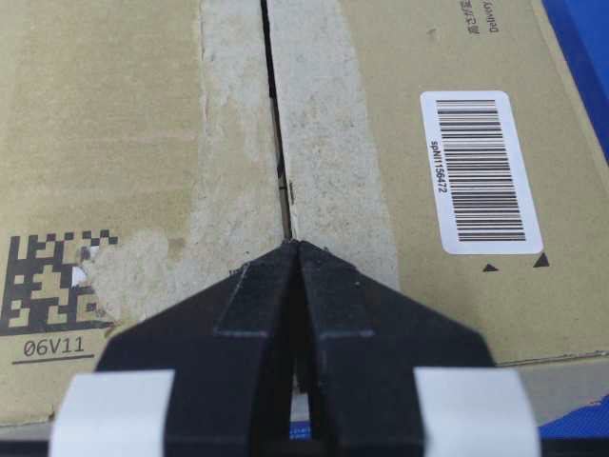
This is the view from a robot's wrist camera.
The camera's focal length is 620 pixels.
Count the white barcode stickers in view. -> One sticker
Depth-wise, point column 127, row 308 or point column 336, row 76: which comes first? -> point column 127, row 308
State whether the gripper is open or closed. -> The gripper is closed.
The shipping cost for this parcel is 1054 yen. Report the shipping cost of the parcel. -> The shipping cost is 1054 yen.
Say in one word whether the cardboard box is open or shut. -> Shut
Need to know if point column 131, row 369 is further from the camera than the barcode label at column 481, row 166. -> no
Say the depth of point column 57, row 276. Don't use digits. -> sixteen centimetres
